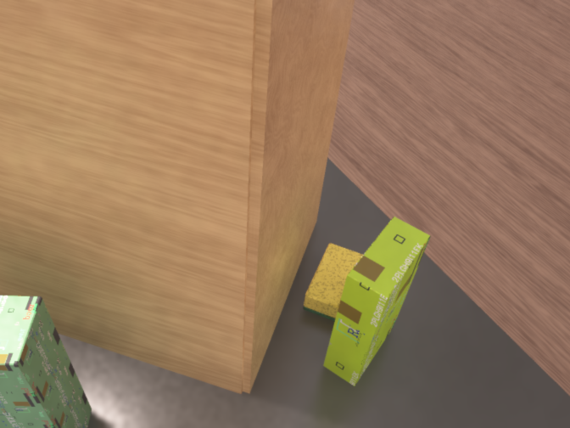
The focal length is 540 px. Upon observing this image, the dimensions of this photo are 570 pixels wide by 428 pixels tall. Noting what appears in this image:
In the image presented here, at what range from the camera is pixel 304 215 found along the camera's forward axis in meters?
0.61

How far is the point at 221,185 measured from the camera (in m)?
0.36

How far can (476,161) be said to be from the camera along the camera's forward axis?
2355 mm

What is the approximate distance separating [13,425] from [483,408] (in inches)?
18.28

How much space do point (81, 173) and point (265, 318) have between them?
0.24m

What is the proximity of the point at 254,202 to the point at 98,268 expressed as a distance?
0.644 ft

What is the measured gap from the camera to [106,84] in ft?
1.09

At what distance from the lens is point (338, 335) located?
55.3 centimetres

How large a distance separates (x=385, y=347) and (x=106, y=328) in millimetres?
313

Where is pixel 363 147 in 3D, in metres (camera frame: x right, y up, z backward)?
(0.347, 0.294, -2.362)

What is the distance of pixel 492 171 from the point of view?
231.6 centimetres

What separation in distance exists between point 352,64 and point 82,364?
2.49 metres

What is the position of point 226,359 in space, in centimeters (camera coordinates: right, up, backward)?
(-5.8, -14.4, -53.7)

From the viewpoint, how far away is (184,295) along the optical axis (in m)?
0.47

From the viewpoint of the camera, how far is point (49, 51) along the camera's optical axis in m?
0.33

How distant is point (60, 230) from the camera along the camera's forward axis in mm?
464

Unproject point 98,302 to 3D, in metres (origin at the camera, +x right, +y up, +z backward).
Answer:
(-0.181, -0.086, -0.535)

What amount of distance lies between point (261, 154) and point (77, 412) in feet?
1.10
